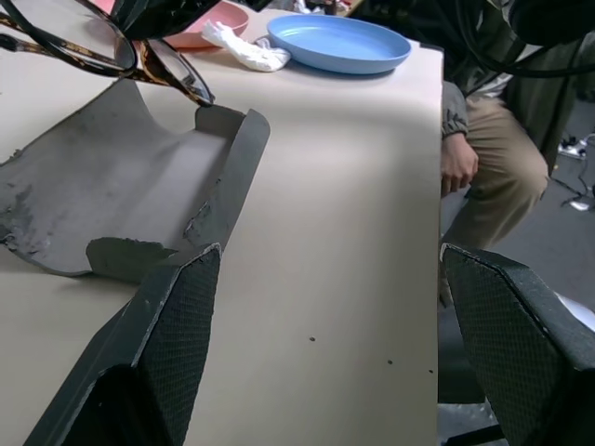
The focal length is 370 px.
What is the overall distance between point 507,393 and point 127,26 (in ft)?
0.707

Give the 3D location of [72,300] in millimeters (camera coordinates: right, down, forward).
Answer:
(-108, 37, 175)

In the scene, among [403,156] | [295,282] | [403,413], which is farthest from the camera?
[403,156]

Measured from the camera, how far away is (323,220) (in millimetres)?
242

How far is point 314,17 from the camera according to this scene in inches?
22.38

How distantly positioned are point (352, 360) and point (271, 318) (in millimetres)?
43

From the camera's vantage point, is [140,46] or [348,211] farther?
[348,211]

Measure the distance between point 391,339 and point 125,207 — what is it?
175 millimetres

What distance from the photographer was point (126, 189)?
24.2cm

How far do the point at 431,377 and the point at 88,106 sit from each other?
252 millimetres

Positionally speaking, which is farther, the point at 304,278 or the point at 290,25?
the point at 290,25

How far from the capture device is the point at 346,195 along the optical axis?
0.874 ft

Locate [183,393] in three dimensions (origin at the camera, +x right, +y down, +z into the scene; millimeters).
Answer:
(-22, 34, 72)

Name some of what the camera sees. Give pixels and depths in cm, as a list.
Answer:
- case [112, 186]: 24.3 cm

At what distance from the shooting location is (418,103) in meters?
0.418

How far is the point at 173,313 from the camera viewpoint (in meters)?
0.070

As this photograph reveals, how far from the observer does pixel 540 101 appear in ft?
3.019

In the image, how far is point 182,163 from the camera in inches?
10.70
